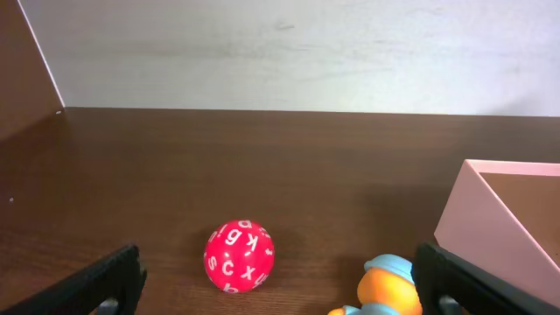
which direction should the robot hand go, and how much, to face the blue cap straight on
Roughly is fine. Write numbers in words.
Nine centimetres right; eleven centimetres down.
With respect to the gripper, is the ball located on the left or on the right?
Left.
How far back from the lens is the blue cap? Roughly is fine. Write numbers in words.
Twenty-four centimetres.
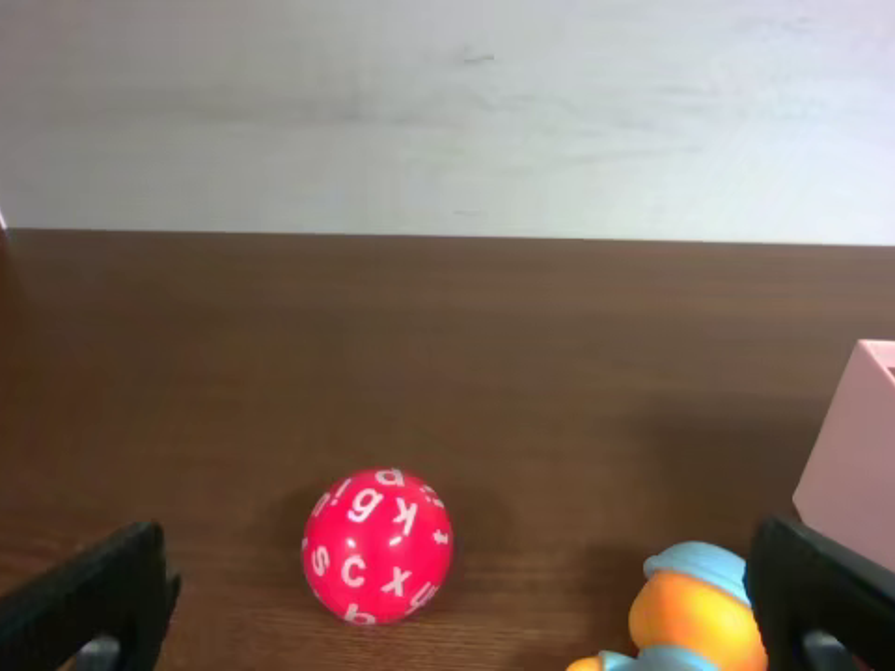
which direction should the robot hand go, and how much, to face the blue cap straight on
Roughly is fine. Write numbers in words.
Nine centimetres right; eleven centimetres down.
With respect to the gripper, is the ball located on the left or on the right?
Left.
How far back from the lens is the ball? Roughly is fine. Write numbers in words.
Twenty-four centimetres.
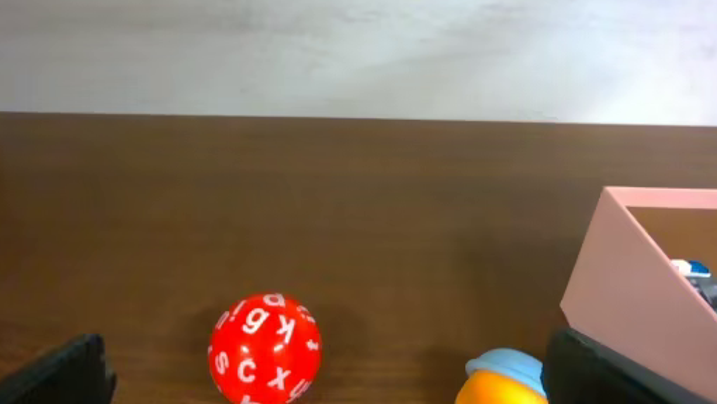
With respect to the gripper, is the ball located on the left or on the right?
Left.
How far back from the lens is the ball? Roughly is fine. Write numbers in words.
Twenty-four centimetres.
